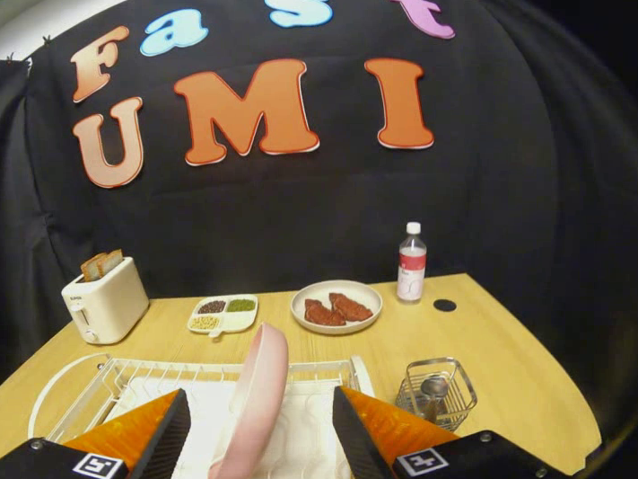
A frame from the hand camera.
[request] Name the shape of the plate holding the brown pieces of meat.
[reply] Round
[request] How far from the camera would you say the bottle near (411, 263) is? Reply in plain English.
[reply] The camera sees the bottle near (411, 263) at a depth of 59.0 centimetres.
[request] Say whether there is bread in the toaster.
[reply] Yes, there is bread in the toaster.
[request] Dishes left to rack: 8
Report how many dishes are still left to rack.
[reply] 8 dishes
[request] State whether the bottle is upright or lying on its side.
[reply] Upright
